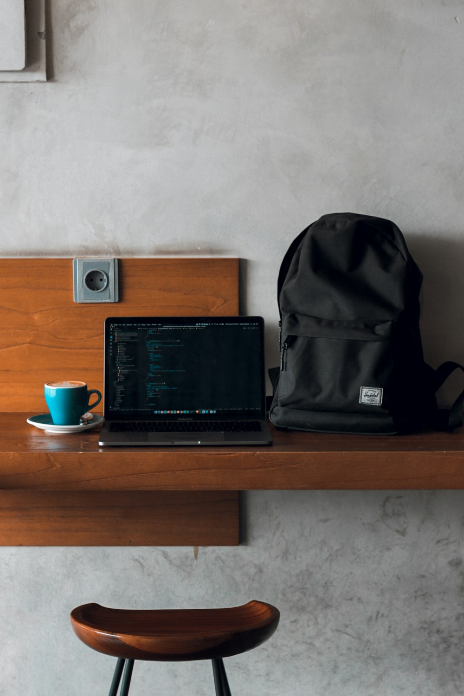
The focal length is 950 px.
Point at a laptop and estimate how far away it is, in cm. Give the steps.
Pixel: (183, 381)
Endpoints: (104, 381), (264, 382)
Apparent size = √((264 - 104)² + (382 - 381)²) = 160 px
Physical size ≈ 31.0 cm
Distance from the camera = focal length × physical size / apparent size = 950 × 31.0 / 160 = 184.1 cm
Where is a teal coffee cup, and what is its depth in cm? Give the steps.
Pixel: (69, 401)
Endpoints: (47, 404), (101, 396)
Apparent size = √((101 - 47)² + (404 - 396)²) = 55 px
Physical size ≈ 10.2 cm
Distance from the camera = focal length × physical size / apparent size = 950 × 10.2 / 55 = 176.2 cm
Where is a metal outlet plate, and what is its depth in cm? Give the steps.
Pixel: (95, 280)
Endpoints: (72, 270), (117, 289)
Apparent size = √((117 - 72)² + (289 - 270)²) = 49 px
Physical size ≈ 9.9 cm
Distance from the camera = focal length × physical size / apparent size = 950 × 9.9 / 49 = 191.9 cm
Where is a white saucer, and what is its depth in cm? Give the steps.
Pixel: (62, 428)
Endpoints: (28, 422), (104, 422)
Apparent size = 104 - 28 = 76 px
Physical size ≈ 14.2 cm
Distance from the camera = focal length × physical size / apparent size = 950 × 14.2 / 76 = 177.5 cm
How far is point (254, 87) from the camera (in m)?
1.934
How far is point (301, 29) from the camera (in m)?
1.925
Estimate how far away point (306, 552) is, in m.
1.991
